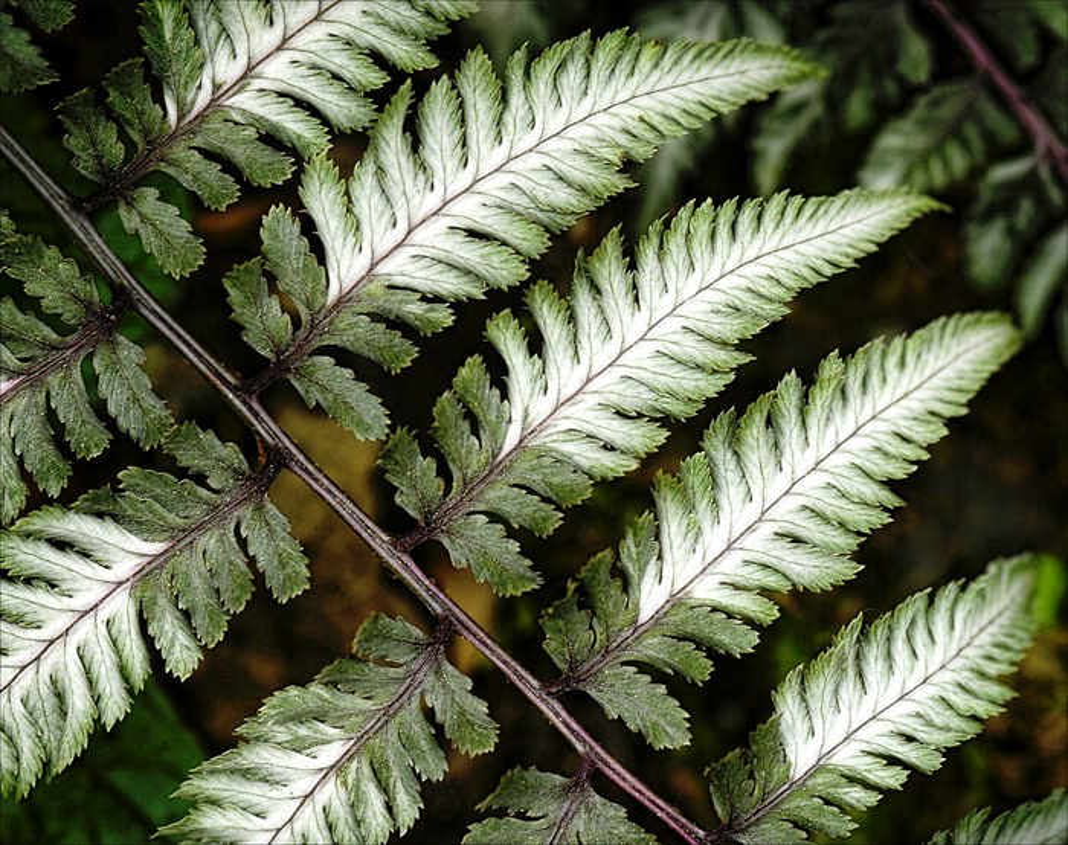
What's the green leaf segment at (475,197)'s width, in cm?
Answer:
2.9 centimeters
